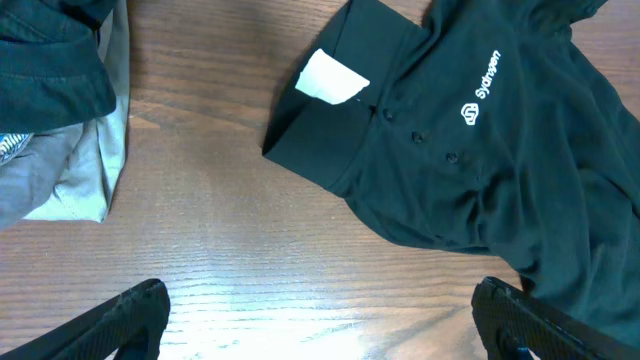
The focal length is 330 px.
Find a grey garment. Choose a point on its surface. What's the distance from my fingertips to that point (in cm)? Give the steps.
Where the fingertips would meet: at (318, 295), depth: about 9.5 cm
Grey garment: at (30, 174), depth: about 19.9 cm
Forward = object depth - fingertip depth = 19.9 - 9.5 = 10.4 cm
Right of the fingertips: about -18.0 cm
Down from the fingertips: about -3.7 cm
Straight-line distance = sqrt(forward^2 + right^2 + down^2) = sqrt(10.4^2 + (-18.0)^2 + (-3.7)^2) = 21.1 cm
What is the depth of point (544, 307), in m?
0.07
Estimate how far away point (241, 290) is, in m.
0.28
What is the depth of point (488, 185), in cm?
34.4
